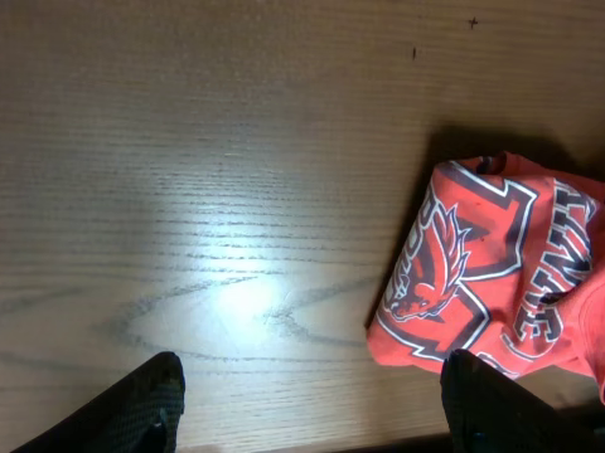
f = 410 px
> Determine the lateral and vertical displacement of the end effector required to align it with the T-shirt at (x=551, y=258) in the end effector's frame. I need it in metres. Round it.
0.15 to the right / 0.06 down
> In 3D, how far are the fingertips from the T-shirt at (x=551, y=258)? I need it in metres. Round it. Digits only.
0.22
